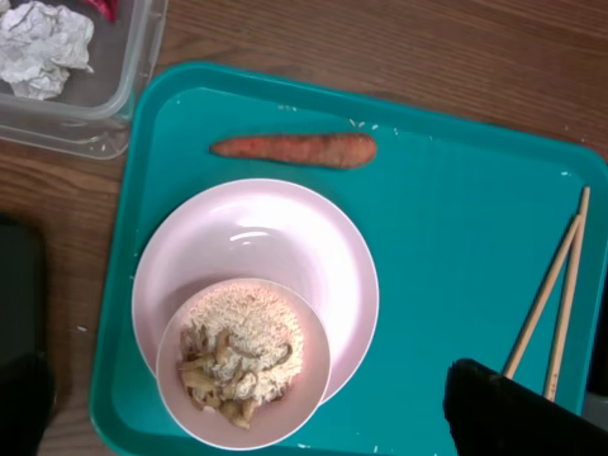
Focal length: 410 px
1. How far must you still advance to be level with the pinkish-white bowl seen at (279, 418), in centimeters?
13.9 cm
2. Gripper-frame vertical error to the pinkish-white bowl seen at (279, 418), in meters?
0.185 m down
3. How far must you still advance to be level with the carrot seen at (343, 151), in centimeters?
22.7 cm
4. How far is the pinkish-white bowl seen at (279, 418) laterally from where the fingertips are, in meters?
0.021 m right
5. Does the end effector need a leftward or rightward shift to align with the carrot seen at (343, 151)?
Right
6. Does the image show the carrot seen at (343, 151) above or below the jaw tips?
Above
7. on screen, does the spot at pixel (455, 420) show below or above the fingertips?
Below
